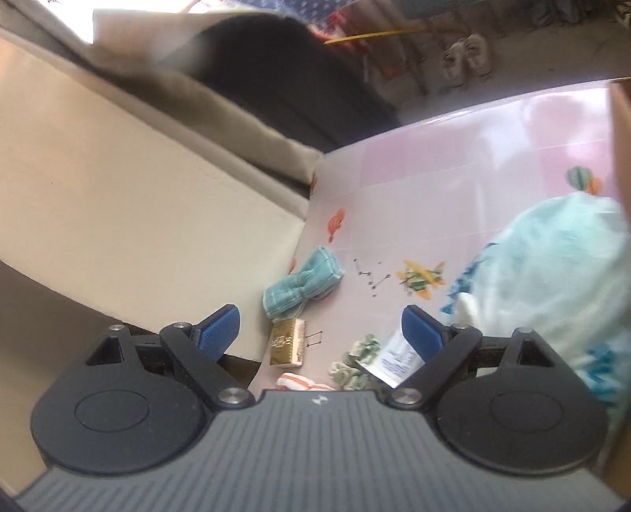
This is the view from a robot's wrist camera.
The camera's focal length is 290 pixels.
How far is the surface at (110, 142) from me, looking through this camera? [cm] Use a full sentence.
The surface at (110, 142) has a depth from the camera of 33.8 centimeters.

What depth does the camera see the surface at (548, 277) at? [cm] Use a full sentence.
Seen from the camera, the surface at (548, 277) lies at a depth of 13.7 centimeters.

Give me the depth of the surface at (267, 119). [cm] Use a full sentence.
Relative to the camera, the surface at (267, 119) sits at a depth of 57.4 centimeters.

